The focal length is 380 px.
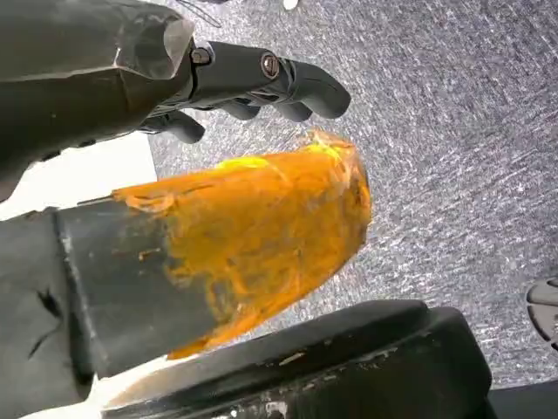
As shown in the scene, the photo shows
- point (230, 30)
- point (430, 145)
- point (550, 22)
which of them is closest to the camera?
point (550, 22)

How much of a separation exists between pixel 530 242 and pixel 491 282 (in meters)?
0.073

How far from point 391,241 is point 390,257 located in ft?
0.086

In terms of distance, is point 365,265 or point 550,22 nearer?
point 550,22

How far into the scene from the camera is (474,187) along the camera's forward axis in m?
0.518

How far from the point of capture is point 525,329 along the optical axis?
488mm

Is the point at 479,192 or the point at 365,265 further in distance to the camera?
the point at 365,265

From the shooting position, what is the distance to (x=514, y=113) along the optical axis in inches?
18.70

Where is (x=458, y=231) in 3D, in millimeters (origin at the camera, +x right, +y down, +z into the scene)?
(249, 31, 541)

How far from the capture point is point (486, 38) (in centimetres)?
49.3

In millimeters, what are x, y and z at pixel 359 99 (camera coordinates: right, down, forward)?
(136, -188, 648)

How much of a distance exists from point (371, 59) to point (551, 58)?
0.819 feet

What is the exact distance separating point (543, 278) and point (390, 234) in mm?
211

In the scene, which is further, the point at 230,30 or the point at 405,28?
the point at 230,30

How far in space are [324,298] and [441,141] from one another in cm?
36.7

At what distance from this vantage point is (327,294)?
0.745 metres

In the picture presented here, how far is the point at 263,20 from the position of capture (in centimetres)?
81.9

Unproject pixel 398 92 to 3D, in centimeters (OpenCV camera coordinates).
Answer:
(18.4, -18.2, 59.2)

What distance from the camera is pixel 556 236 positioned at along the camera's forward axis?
45.4cm

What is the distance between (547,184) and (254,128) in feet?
1.913

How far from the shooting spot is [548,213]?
45.8cm

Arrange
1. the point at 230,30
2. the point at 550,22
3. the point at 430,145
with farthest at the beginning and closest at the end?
1. the point at 230,30
2. the point at 430,145
3. the point at 550,22

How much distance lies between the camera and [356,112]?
0.656 m
